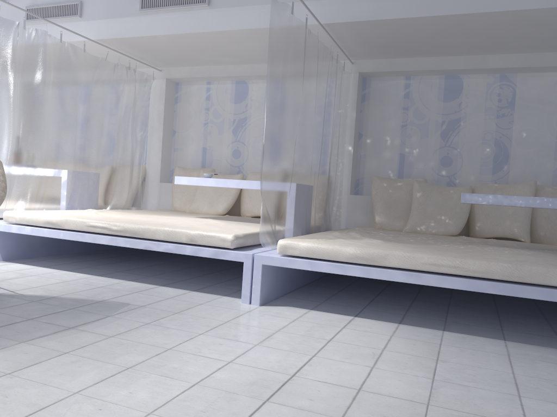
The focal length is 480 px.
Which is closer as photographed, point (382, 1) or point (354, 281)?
point (382, 1)

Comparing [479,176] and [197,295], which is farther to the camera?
[479,176]

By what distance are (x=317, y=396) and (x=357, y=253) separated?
1.11 metres

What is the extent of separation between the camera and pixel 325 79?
3.87 meters

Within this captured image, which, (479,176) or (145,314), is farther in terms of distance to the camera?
(479,176)

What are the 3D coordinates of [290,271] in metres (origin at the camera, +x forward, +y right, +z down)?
(3.26, 0.08, 0.42)

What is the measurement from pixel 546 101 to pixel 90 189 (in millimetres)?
4230

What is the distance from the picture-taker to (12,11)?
4943 millimetres

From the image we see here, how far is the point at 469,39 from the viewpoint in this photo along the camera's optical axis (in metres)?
3.87

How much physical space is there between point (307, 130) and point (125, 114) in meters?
2.32

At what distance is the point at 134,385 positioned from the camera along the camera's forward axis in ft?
5.17

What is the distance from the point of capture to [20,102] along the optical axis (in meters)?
3.85

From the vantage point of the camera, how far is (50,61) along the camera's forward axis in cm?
403

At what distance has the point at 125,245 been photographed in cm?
316

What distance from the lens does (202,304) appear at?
9.05 ft

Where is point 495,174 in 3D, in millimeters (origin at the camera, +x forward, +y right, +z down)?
(4377, 1967, -313)

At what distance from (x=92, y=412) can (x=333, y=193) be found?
3.25 meters

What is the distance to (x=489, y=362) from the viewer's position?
2.06 metres

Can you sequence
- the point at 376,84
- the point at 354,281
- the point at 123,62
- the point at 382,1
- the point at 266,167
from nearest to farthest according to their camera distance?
the point at 266,167 < the point at 382,1 < the point at 354,281 < the point at 376,84 < the point at 123,62

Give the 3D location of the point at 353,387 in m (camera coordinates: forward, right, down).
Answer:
(1.69, 0.26, 0.63)

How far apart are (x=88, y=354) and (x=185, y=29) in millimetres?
3161

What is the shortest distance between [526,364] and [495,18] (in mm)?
2453

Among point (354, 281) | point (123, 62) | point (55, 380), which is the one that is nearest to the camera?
point (55, 380)
